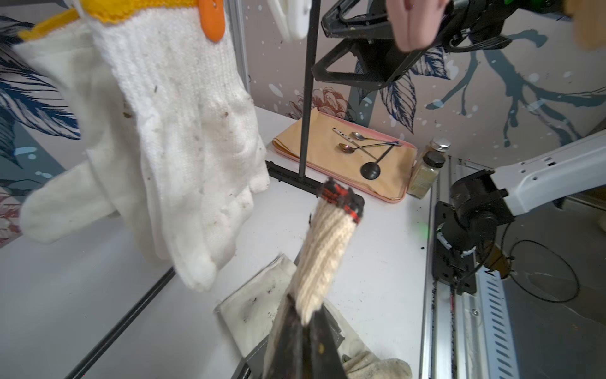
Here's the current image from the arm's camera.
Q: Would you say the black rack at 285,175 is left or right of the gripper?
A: left
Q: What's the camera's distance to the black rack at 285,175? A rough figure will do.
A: 53 centimetres
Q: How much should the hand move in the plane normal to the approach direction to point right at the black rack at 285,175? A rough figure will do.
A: 4 centimetres to the left, 13 centimetres down
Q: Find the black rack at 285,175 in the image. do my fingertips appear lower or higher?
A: lower
